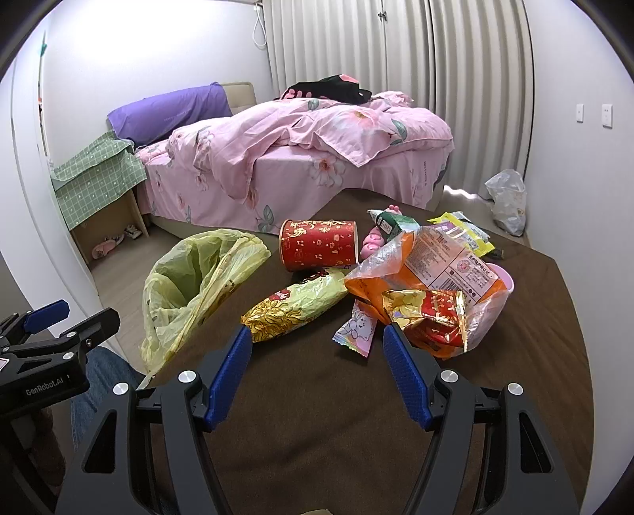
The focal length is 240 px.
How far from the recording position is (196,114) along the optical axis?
5.488 ft

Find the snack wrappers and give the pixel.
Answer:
(420, 285)

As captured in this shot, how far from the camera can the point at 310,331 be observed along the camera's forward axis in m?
0.251

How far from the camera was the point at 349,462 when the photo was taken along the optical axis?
0.486 ft

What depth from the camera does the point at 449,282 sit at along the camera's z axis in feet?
0.784

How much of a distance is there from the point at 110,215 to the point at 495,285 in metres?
2.227

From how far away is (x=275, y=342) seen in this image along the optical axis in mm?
240

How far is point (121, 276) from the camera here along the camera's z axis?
1.203m

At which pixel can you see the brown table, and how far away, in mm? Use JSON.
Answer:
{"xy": [337, 416], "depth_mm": 181}

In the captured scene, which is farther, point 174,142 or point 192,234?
point 192,234

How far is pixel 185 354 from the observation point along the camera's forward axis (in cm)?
22.0

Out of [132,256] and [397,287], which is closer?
[397,287]

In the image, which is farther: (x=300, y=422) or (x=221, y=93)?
(x=221, y=93)

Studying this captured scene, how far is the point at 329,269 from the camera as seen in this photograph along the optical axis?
28.5 centimetres

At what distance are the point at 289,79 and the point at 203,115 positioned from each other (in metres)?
1.105

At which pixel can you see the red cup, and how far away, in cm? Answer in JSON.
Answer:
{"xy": [317, 244], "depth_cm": 27.1}

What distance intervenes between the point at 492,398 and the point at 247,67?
311.6cm

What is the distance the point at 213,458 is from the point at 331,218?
1.286ft

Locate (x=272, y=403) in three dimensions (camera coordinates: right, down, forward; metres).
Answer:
(-0.039, 0.120, 0.190)

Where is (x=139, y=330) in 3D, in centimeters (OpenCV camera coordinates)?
(-81.3, 28.9, 87.6)
